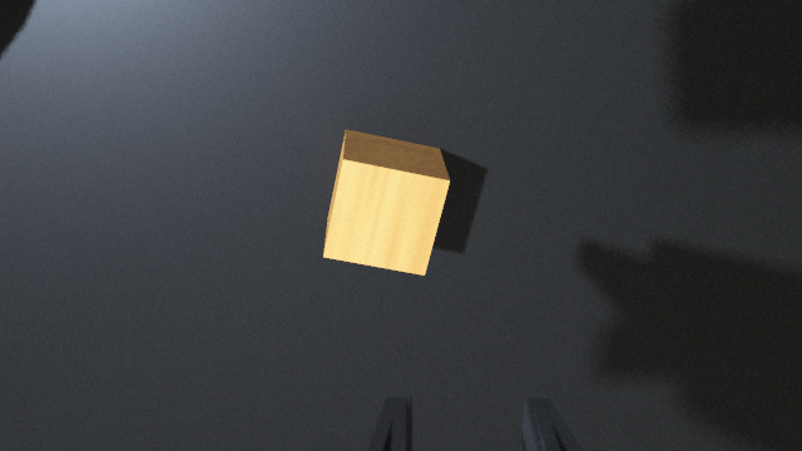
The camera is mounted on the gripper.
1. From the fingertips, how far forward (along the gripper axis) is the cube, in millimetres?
~95 millimetres
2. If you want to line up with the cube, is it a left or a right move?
left
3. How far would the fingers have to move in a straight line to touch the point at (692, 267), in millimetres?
~163 millimetres
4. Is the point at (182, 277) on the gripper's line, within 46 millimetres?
no
